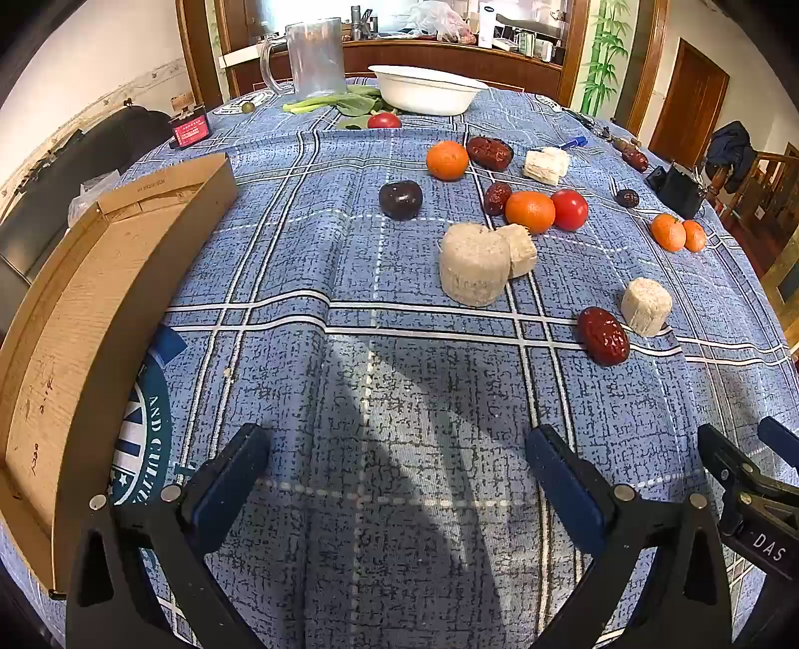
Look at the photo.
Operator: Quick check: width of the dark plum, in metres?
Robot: 0.03
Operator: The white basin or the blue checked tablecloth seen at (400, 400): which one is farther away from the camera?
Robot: white basin
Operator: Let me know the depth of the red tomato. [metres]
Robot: 0.17
